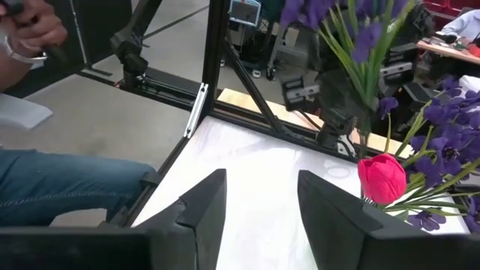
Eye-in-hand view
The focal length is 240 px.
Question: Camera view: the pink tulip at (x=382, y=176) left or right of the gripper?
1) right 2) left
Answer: 1

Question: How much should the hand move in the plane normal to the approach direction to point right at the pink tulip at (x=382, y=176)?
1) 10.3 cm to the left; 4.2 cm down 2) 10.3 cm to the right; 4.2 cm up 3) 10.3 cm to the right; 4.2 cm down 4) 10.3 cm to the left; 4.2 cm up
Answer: 3

